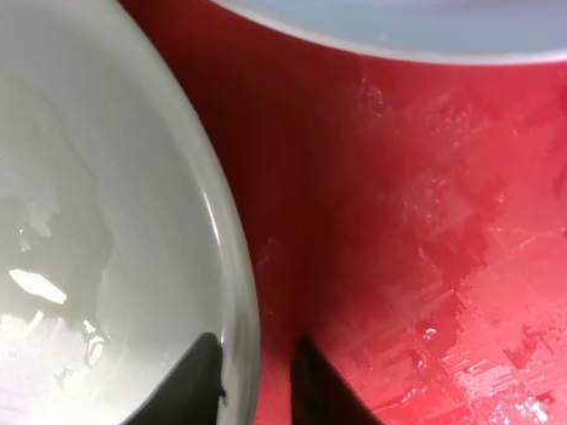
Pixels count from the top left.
### How far back from the lens is the spot at 51,233?
(A) 4.9 centimeters
(B) 21.7 centimeters
(C) 2.3 centimeters
(D) 10.3 centimeters
(D) 10.3 centimeters

### Need depth of the spot at 391,290 from the camera.
(A) 4.7 centimeters
(B) 17.9 centimeters
(C) 34.9 centimeters
(D) 9.2 centimeters
(D) 9.2 centimeters

### How far off is the spot at 453,188 from whoever took this picture?
(A) 8.4 centimeters
(B) 13.6 centimeters
(A) 8.4 centimeters

### Can you tell how far the spot at 258,192 is from the camera?
(A) 42.2 centimeters
(B) 19.8 centimeters
(C) 90.0 centimeters
(D) 9.3 centimeters
(D) 9.3 centimeters

### depth from camera for the spot at 126,328
(A) 16.2 centimeters
(B) 10.6 centimeters
(B) 10.6 centimeters

### Work out how far the spot at 23,83 is from the camera's viewpoint.
(A) 9.4 centimeters
(B) 16.4 centimeters
(C) 28.7 centimeters
(A) 9.4 centimeters

### What's the distance from my viewpoint to the spot at 16,174?
(A) 2.9 centimeters
(B) 10.1 centimeters
(C) 19.1 centimeters
(D) 5.4 centimeters
(B) 10.1 centimeters

